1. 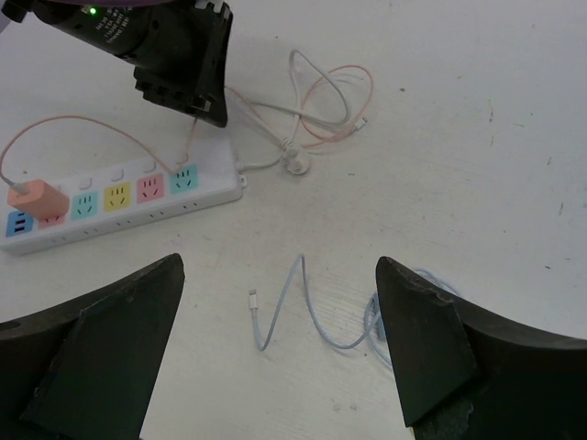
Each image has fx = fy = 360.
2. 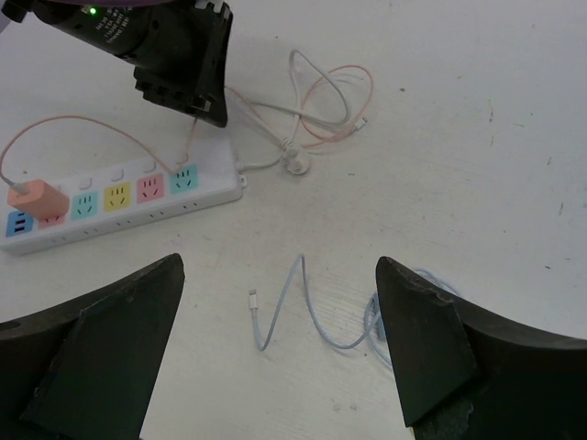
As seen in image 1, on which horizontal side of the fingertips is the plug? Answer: left
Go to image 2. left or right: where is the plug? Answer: left
